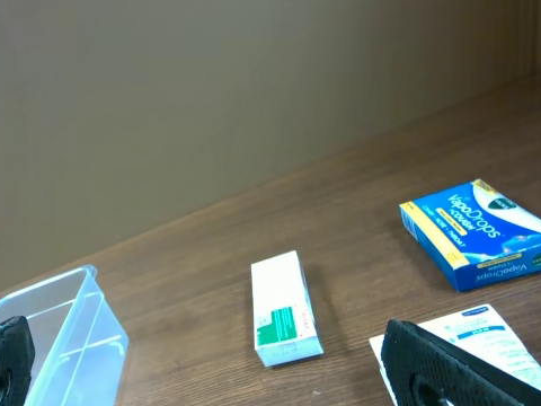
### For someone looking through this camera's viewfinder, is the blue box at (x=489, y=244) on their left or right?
right

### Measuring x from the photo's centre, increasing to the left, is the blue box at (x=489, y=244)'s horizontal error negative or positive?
negative

